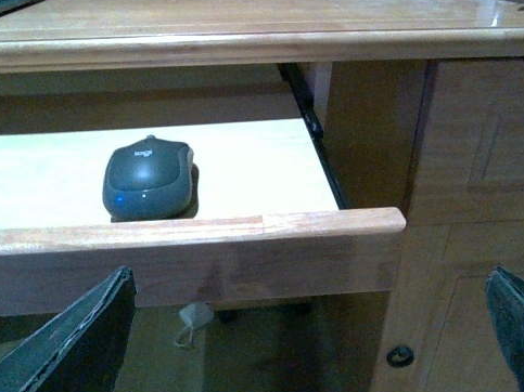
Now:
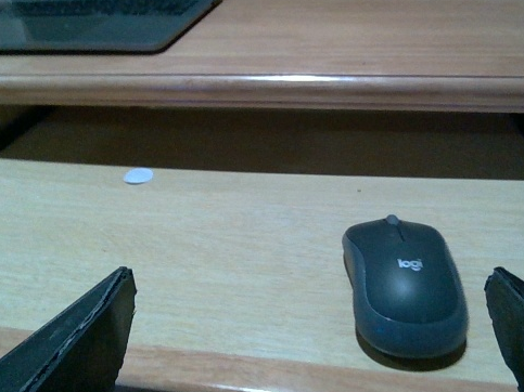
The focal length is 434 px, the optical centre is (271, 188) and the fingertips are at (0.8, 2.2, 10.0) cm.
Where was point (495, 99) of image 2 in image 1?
[241, 51]
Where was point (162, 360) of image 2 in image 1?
out of view
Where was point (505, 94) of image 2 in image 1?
[247, 47]
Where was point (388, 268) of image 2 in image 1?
[126, 159]
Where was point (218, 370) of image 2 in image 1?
out of view
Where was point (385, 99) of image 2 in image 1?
[158, 56]
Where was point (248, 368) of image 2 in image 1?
out of view
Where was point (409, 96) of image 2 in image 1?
[176, 53]
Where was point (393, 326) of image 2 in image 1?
[125, 195]
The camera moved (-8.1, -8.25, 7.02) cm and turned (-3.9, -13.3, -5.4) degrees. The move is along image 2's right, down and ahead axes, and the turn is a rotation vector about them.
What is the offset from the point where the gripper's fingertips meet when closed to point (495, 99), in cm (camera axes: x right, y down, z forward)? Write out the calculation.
In image 1: (241, 51)
Lens distortion: small
With the camera's turn undone = (241, 51) rotated by (3.9, 13.3, 5.4) degrees = (358, 18)
Disparity in x = 358 - 495 = -137 px
Pixels from centre = 358 - 271 = 87 px
Depth = (focal length * move right - pixels from centre * move ahead) / disparity = (434 * (-8.1) - 87 * 7.02) / (-137) = (-3515.4 - 610.74) / (-137) = -4126.14 / (-137) = 30.1 cm
Right of the camera: about 15.7 cm
Down from the camera: about -6.3 cm
From the fingertips = (right, down, depth) - fingertips = (15.7, -6.3, 30.1) - (0.8, 2.2, 10.0) = (14.9, -8.5, 20.1) cm
Would the fingertips close on that exact spot? no
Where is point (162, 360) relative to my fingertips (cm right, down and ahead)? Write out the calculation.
In image 1: out of view, so can't triangulate
Depth by eye: about 19.6 cm
Right of the camera = (x - centre x) * depth / focal length = (162 - 271) * 19.6 / 434 = -4.9 cm
Down from the camera = (y - centre y) * depth / focal length = (360 - 188) * 19.6 / 434 = 7.8 cm
From the fingertips = (right, down, depth) - fingertips = (-4.9, 7.8, 19.6) - (0.8, 2.2, 10.0) = (-5.7, 5.6, 9.6) cm
Would the fingertips close on that exact spot? no
